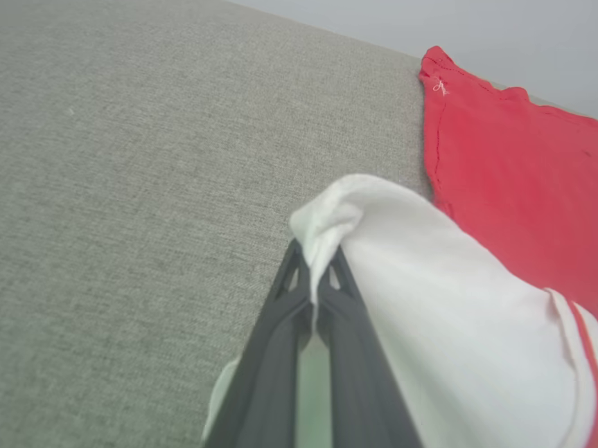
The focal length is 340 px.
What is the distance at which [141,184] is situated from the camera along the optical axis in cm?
15.9

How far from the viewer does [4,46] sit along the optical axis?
217 mm

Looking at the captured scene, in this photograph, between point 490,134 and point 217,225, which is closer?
point 217,225

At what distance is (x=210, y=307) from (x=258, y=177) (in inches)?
2.75

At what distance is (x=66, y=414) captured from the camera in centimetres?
10.6

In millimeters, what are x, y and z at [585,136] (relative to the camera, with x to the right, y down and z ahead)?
(261, -80, 280)

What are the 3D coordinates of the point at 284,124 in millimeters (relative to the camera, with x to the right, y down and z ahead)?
(-9, -59, 202)

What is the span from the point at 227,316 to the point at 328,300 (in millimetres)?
65

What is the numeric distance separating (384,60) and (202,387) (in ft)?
0.998

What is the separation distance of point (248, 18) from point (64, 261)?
11.02 inches

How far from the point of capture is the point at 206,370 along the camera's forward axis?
0.386 ft

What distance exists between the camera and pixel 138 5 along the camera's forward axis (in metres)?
0.293

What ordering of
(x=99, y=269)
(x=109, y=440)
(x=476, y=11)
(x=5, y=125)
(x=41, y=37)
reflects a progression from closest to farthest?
(x=109, y=440) < (x=99, y=269) < (x=5, y=125) < (x=41, y=37) < (x=476, y=11)

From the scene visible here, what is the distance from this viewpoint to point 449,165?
205mm

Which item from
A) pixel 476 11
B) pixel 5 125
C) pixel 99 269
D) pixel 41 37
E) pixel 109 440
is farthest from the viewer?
pixel 476 11

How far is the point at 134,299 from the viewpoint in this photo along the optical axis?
0.128 meters

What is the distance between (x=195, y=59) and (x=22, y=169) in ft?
0.432

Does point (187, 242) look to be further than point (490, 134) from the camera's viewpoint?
No

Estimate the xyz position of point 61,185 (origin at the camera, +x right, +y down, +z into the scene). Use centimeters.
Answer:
(-10.2, -1.7, 15.3)

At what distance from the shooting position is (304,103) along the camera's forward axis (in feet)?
0.727

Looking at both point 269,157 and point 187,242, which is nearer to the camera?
point 187,242

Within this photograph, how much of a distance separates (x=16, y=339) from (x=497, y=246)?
0.204 m

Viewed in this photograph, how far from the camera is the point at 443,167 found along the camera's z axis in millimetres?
202
